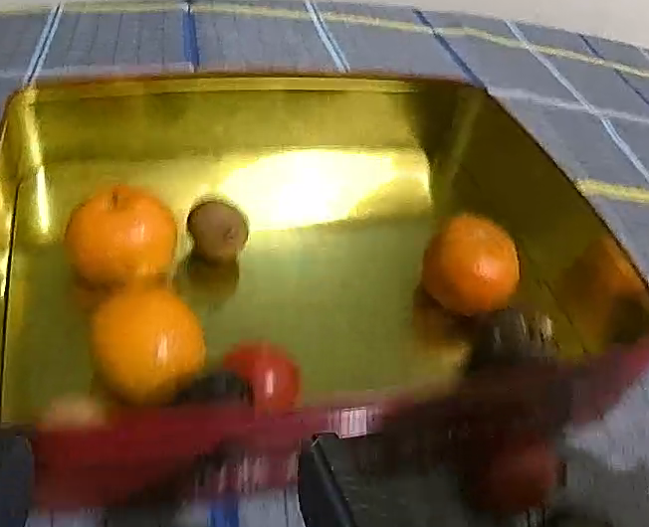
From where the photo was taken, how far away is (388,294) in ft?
0.84

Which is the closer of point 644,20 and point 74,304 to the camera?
point 74,304

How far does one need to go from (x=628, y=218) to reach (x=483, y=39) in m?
0.24

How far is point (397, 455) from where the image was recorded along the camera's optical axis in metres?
0.18

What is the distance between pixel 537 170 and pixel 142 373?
0.665 feet

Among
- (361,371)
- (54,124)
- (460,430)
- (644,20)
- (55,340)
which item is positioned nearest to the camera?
(460,430)

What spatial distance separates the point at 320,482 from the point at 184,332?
101 millimetres

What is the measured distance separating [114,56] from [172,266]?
206 millimetres

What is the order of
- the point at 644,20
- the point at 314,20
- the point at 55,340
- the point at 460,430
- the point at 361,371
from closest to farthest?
the point at 460,430, the point at 55,340, the point at 361,371, the point at 314,20, the point at 644,20

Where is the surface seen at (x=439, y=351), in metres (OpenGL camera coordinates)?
(0.047, -0.034, -0.241)

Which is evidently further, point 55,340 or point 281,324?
point 281,324

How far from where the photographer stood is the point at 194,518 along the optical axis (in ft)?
0.56

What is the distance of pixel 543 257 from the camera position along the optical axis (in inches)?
11.11

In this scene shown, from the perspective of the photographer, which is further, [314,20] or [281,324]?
[314,20]

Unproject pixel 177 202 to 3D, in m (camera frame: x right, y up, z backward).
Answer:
(-0.066, 0.028, -0.272)

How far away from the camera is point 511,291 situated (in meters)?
0.25

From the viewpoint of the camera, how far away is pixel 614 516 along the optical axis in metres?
0.20

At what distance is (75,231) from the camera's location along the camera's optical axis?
21.1 centimetres

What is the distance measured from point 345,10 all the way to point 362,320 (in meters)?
0.35

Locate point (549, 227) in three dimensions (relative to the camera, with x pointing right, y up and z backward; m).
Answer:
(0.107, 0.017, -0.275)

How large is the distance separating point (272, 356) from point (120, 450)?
0.196ft

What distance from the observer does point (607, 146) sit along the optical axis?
413 mm

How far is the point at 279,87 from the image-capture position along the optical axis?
284mm
